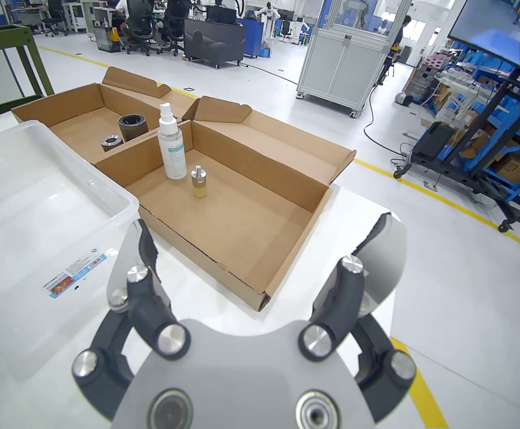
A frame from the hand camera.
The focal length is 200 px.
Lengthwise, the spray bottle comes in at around 136 mm.
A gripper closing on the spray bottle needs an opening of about 39 mm.
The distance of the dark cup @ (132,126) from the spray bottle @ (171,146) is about 119 mm.
